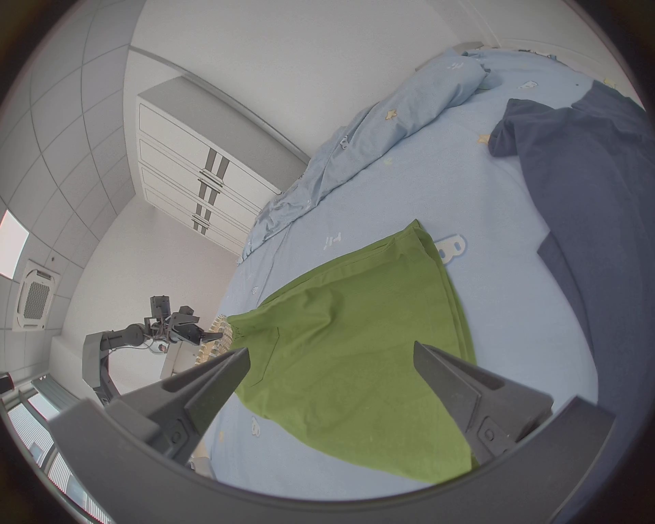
the spot at 335,110 z-depth: 108.3 centimeters.
the spot at 428,274 z-depth: 16.8 centimeters.
the spot at 241,186 z-depth: 129.5 centimeters.
the spot at 373,155 z-depth: 40.7 centimeters.
the spot at 264,209 z-depth: 121.8 centimeters.
the spot at 336,101 z-depth: 102.1 centimeters.
the spot at 230,296 camera distance: 97.8 centimeters.
est. distance the spot at 264,209 to the spot at 335,110: 93.8 centimeters.
